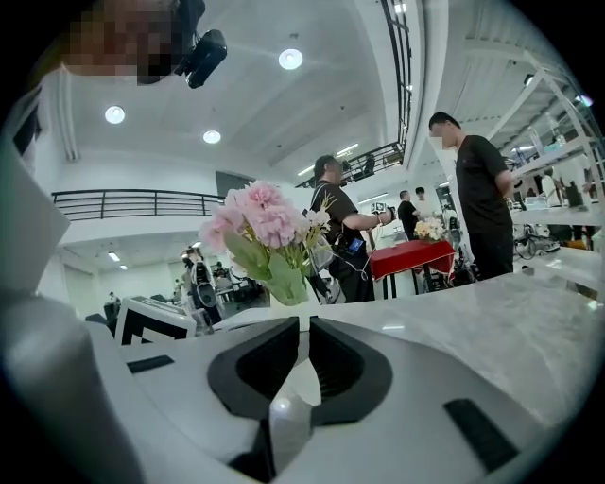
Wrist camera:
Prompt: Say how much deeper the spot at pixel (210, 185) sits than the spot at pixel (172, 199). Answer in a sentence.
Response: The depth of the spot at pixel (210, 185) minus the depth of the spot at pixel (172, 199) comes out to 1.29 m.

Prompt: Say how much deeper the spot at pixel (394, 169) sits than the spot at pixel (389, 270). Answer in a sentence.
Response: The depth of the spot at pixel (394, 169) minus the depth of the spot at pixel (389, 270) comes out to 2.74 m.

Prompt: The spot at pixel (224, 152) is how far from the spot at pixel (278, 125)? Answer in a sentence.
Response: Measured in 3D, the distance from the spot at pixel (278, 125) to the spot at pixel (224, 152) is 2.61 m.

